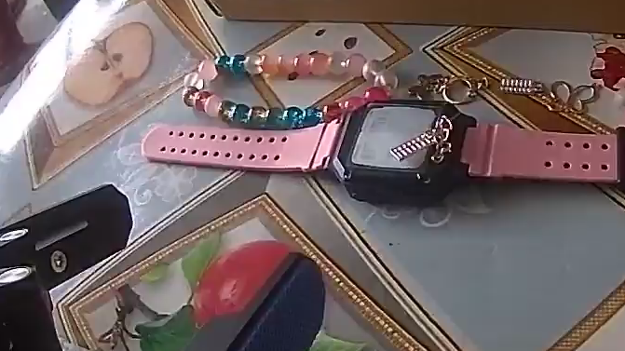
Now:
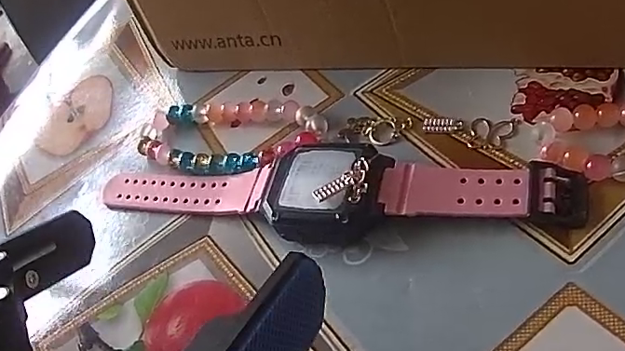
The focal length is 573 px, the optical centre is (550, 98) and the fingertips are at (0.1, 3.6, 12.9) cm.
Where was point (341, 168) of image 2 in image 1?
[421, 126]
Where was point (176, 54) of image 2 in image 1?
[226, 2]
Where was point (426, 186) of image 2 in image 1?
[511, 148]
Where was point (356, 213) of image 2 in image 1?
[438, 173]
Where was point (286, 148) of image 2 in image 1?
[354, 103]
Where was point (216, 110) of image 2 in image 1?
[272, 61]
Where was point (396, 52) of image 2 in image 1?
[469, 10]
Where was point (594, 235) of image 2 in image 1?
out of view
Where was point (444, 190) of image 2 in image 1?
[530, 152]
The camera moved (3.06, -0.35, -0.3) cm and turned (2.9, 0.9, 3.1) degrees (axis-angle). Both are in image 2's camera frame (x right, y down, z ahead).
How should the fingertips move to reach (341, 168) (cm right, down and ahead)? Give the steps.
Same point in image 1: (421, 126)
Lens distortion: too large to triangulate
Depth ≈ 21.1 cm
Right of the camera ≈ -8.1 cm
Down from the camera ≈ 2.7 cm
From the fingertips = (right, down, depth) − fingertips = (-8.1, 2.7, 21.1) − (0.1, 3.6, 12.9) = (-8.2, -0.9, 8.2) cm
Would closing now pinch that exact spot? no
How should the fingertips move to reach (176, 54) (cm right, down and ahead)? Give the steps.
Same point in image 1: (226, 2)
Lens distortion: too large to triangulate
Depth ≈ 27.8 cm
Right of the camera ≈ -21.4 cm
Down from the camera ≈ -2.5 cm
From the fingertips = (right, down, depth) − fingertips = (-21.4, -2.5, 27.8) − (0.1, 3.6, 12.9) = (-21.5, -6.1, 14.9) cm
Would closing now pinch that exact spot? no
